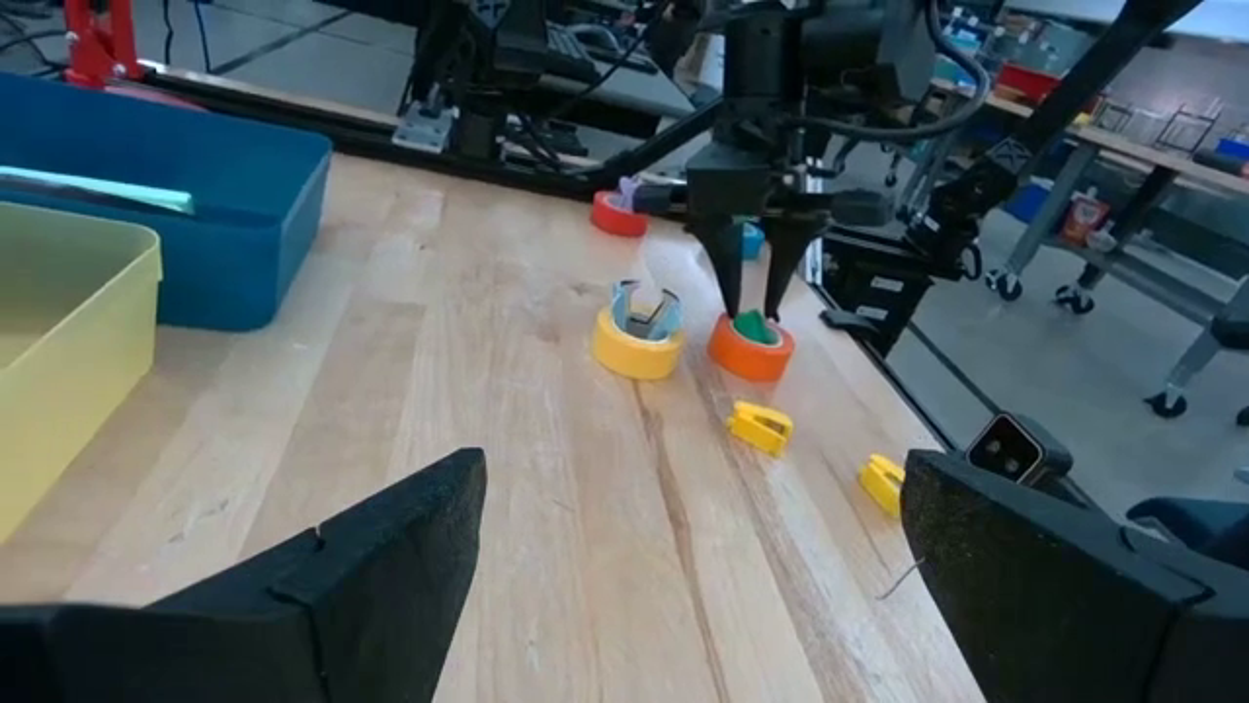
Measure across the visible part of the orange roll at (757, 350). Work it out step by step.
Physical span ~ 6.1 cm
Edge pixels: (713, 331), (788, 364)
Span in the image = sqrt((788 - 713)**2 + (364 - 331)**2) = 82 px
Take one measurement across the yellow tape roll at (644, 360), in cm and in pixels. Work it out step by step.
Physical span ~ 6.0 cm
Edge pixels: (594, 334), (677, 361)
Span in the image = sqrt((677 - 594)**2 + (361 - 334)**2) = 87 px
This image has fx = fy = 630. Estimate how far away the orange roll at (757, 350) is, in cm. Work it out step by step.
Depth = focal length * physical span / span in the image = 630 * 6.1 / 82 = 46.9 cm
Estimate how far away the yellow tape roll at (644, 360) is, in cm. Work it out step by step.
Depth = focal length * physical span / span in the image = 630 * 6.0 / 87 = 43.4 cm
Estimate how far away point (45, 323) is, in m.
0.313
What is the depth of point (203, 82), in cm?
65.7
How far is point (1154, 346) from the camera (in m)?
3.536
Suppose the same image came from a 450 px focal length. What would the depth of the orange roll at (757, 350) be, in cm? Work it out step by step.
Depth = focal length * physical span / span in the image = 450 * 6.1 / 82 = 33.5 cm
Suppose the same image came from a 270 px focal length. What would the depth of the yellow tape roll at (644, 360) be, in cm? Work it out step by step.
Depth = focal length * physical span / span in the image = 270 * 6.0 / 87 = 18.6 cm
